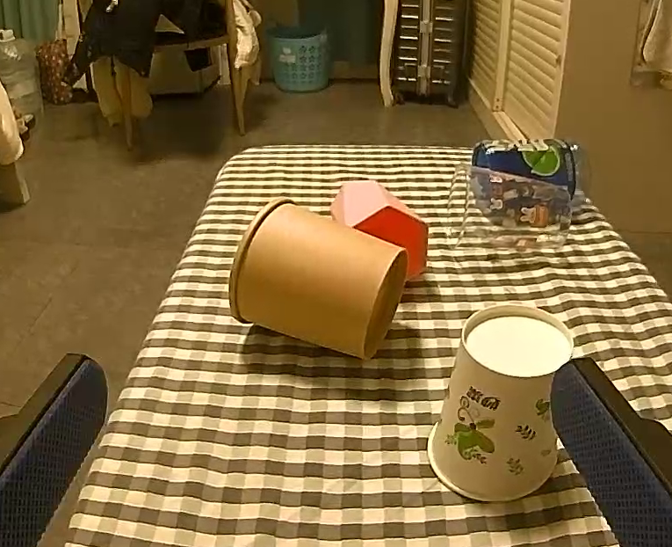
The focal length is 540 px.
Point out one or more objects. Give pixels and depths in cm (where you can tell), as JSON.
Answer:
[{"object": "checked table", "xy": [311, 499], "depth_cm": 25.4}, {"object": "clear box", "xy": [516, 205]}, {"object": "blue pack", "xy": [529, 157], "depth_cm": 47.2}, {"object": "brown paper cup", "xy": [315, 278], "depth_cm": 30.9}]

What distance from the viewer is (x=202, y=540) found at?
9.12 inches

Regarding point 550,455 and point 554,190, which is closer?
point 550,455

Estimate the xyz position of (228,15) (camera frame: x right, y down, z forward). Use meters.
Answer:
(-0.390, -0.922, 1.767)

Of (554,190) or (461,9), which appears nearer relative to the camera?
(554,190)

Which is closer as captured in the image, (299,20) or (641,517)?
(641,517)

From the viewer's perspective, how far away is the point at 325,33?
243.3 centimetres

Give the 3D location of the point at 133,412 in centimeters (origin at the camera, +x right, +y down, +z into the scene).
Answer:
(-11.8, 8.4, 29.8)

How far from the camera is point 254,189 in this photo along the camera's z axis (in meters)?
0.54

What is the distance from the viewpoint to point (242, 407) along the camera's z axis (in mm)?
306

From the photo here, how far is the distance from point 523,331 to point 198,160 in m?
1.79

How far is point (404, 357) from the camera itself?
34.4cm

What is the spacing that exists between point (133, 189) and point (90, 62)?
592 mm

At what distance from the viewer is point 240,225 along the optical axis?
1.582 ft

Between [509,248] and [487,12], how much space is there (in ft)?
6.73

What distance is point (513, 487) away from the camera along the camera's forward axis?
24.4cm

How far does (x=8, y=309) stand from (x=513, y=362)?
1.26 metres

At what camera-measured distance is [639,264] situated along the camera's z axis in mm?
416
